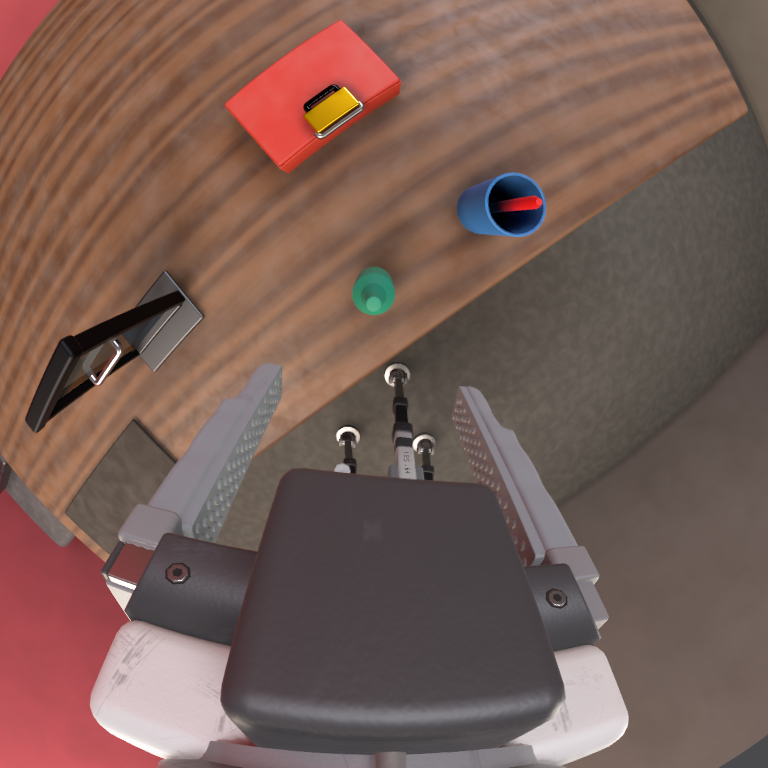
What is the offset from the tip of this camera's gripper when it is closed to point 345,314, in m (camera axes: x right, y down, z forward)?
(-0.045, -0.098, 0.321)

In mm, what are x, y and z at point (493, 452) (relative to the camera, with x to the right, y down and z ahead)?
(37, 23, 119)

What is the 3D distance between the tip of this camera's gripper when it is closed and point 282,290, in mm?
355

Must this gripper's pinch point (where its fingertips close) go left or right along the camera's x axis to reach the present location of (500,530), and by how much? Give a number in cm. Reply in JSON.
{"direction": "right", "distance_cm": 2.2}

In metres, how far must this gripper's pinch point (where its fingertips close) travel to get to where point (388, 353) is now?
0.348

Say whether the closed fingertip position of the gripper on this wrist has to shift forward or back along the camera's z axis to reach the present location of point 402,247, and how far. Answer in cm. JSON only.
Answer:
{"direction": "forward", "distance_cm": 28.6}

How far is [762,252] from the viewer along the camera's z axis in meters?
1.123

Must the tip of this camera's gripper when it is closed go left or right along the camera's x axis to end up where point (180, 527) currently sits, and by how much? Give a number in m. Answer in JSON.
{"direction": "left", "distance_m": 0.040}

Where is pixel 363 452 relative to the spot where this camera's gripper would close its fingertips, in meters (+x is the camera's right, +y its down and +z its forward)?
(-0.079, 0.282, 1.341)

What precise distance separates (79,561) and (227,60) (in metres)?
2.552

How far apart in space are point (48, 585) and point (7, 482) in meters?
0.689

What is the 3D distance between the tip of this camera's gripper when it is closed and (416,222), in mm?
348

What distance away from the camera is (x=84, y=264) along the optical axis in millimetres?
434

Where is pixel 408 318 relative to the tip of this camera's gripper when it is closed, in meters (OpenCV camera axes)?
(0.040, -0.093, 0.325)

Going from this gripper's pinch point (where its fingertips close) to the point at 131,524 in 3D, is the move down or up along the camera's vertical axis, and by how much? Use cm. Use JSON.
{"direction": "down", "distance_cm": 2.7}

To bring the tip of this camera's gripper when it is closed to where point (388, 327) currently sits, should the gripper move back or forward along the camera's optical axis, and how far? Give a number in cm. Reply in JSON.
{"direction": "forward", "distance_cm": 32.9}

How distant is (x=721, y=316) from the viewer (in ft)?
4.191

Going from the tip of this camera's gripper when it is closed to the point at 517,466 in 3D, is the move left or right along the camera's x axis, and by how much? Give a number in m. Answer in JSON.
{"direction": "right", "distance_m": 0.050}

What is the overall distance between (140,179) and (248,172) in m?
0.176

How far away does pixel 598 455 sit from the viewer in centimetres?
156.8
